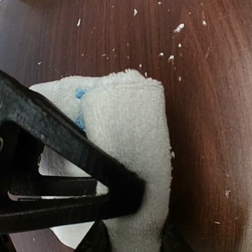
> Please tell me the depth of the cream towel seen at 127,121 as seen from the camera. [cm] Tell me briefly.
Somewhere near 7.7 cm.
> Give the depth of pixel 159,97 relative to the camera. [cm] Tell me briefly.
Maybe 7.8 cm.
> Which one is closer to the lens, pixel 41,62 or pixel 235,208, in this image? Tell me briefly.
Pixel 235,208, by the look of it.
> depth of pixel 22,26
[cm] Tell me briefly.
The depth is 23.7 cm.
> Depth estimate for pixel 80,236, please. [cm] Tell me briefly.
It's 11.9 cm away.
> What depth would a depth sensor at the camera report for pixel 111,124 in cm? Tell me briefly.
I'd estimate 7.7 cm.
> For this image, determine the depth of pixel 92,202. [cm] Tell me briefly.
6.7 cm or so.
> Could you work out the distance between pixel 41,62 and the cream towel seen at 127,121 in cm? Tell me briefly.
Close to 16.1 cm.
